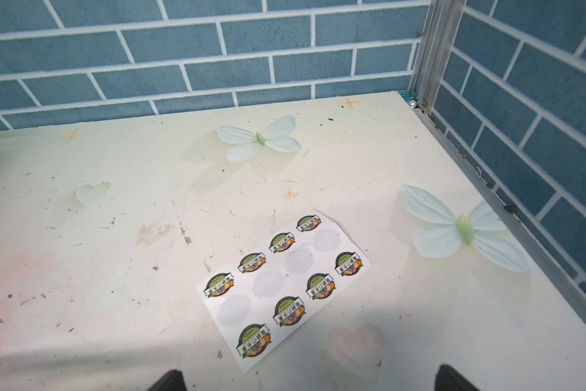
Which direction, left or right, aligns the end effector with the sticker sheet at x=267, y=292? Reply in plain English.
Relative to the end effector, the sticker sheet at x=267, y=292 falls on the left.
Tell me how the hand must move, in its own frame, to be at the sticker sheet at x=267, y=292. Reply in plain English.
In the end effector's frame, the offset from the fingertips to the sticker sheet at x=267, y=292 is 2.7 centimetres to the left, 3.5 centimetres down and 8.9 centimetres forward.
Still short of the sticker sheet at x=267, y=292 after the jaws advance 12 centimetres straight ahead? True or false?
false
